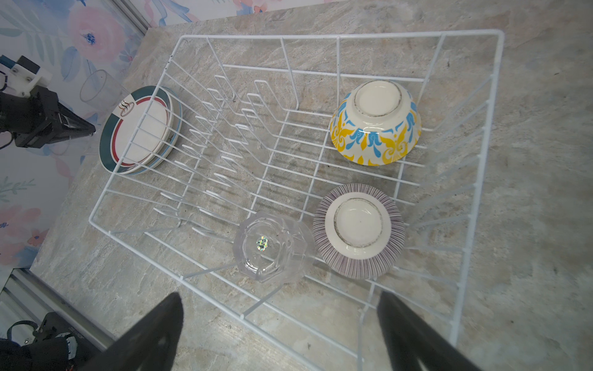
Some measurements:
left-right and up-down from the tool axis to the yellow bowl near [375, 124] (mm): 119 right and 37 up
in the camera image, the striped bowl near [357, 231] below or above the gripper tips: above
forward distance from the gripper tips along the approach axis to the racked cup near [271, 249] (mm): 101
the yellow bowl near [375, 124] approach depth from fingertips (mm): 194
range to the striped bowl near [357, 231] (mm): 217
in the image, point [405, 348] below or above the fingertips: below
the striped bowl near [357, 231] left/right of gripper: right
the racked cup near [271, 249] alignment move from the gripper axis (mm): 7 left and 62 down
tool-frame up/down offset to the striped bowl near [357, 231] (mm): 50 down
